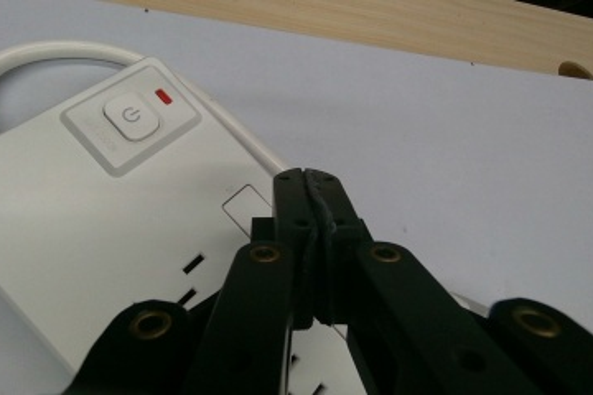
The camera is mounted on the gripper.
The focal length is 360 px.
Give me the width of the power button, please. 1.8 cm
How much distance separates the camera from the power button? 12.1 cm
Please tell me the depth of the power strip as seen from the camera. 11.1 cm
